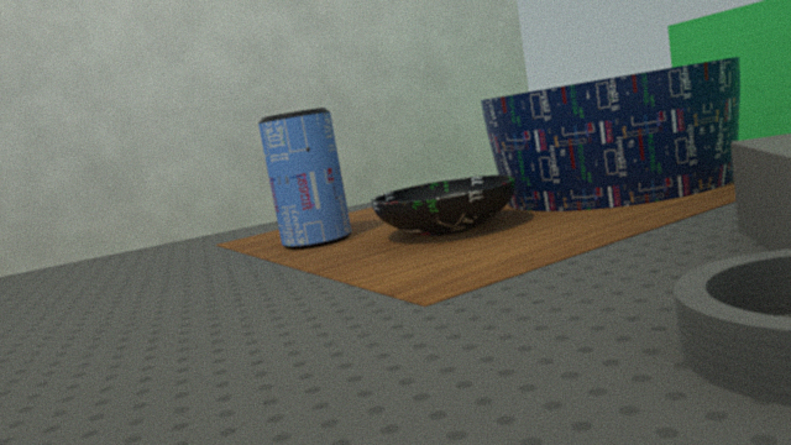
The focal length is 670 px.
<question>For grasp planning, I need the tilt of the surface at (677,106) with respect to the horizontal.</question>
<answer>85 deg</answer>
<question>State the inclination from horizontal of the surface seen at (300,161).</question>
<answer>90 deg</answer>
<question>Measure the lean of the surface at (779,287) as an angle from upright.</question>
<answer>0 deg</answer>
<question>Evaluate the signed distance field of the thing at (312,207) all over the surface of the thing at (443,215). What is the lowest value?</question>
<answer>35mm</answer>
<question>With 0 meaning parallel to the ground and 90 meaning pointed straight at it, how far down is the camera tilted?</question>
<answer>9 deg</answer>
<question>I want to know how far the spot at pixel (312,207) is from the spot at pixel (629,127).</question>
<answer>274mm</answer>
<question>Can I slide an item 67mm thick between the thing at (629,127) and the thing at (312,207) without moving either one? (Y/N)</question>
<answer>Y</answer>
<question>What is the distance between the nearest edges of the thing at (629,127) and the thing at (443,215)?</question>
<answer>15mm</answer>
